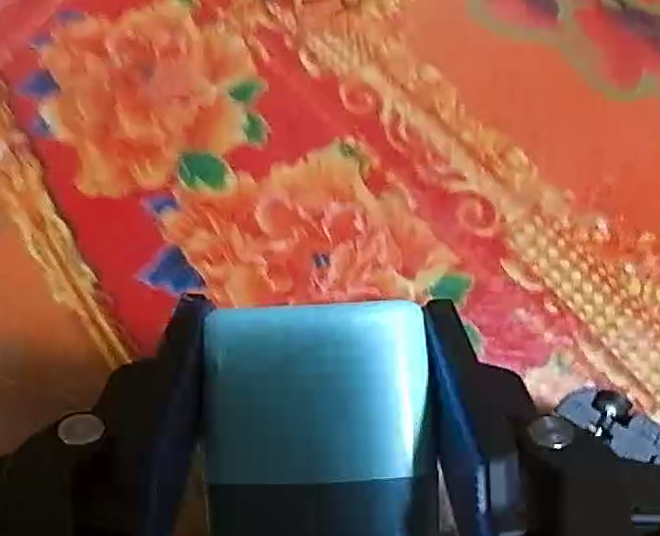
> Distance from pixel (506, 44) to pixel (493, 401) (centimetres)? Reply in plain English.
Approximately 19cm.
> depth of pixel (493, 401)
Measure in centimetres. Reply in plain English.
Its depth is about 9cm.
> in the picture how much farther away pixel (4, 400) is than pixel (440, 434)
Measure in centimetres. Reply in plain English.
The gap is 7cm.
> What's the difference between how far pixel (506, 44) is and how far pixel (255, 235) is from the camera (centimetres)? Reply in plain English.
3cm more distance.
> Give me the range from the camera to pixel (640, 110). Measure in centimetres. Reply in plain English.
That's 22cm.
